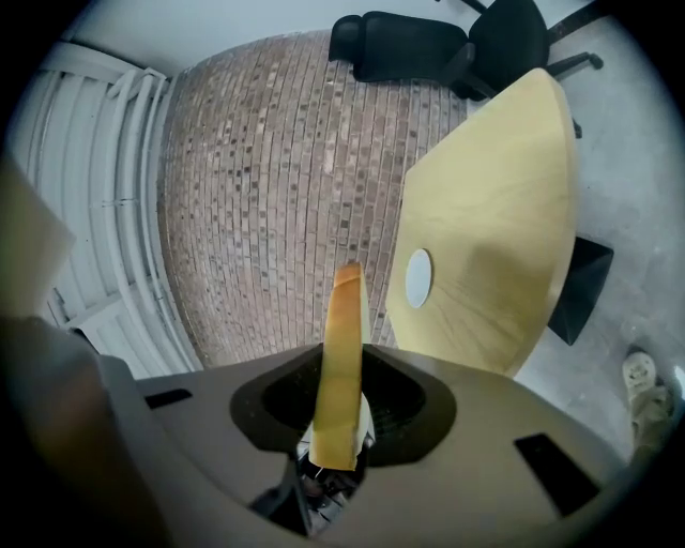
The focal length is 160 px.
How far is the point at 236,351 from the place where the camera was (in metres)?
1.333

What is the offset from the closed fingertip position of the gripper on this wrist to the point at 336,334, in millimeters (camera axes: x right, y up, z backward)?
(2, 12, 8)

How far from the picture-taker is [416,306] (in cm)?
41.7

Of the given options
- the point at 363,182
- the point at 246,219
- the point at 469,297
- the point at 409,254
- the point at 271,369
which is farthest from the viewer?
the point at 246,219

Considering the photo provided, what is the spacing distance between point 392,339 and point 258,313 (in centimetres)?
103.9

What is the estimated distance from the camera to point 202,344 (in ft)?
4.515

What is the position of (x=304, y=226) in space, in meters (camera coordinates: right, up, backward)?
(-0.226, 0.252, -0.898)

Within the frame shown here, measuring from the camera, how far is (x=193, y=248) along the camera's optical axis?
38.99 inches

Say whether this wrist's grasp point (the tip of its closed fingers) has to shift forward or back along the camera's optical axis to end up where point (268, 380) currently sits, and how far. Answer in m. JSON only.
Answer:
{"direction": "back", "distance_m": 0.054}

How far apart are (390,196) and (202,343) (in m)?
2.248

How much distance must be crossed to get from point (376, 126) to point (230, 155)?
0.887 meters

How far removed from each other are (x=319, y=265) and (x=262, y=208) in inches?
19.35

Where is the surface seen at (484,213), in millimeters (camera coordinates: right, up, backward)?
(225, 91, -204)

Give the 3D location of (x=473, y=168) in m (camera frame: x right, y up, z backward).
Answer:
(0.236, 0.185, -0.218)

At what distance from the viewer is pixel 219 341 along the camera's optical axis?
51.64 inches

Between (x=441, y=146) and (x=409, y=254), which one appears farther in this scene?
(x=409, y=254)

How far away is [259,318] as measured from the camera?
1.150m

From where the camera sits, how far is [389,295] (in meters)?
0.754

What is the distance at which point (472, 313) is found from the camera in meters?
0.217

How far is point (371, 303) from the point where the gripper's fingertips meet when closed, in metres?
0.969

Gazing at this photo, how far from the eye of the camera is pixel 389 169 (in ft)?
2.523

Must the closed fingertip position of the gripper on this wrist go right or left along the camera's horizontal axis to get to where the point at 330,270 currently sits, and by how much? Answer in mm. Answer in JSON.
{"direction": "left", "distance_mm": 77}

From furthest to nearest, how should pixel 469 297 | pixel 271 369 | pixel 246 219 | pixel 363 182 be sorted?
1. pixel 246 219
2. pixel 363 182
3. pixel 469 297
4. pixel 271 369

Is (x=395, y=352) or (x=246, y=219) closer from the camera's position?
(x=395, y=352)

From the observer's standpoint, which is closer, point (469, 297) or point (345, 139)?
point (469, 297)

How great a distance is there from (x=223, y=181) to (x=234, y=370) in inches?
48.11

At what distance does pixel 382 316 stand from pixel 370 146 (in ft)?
3.420
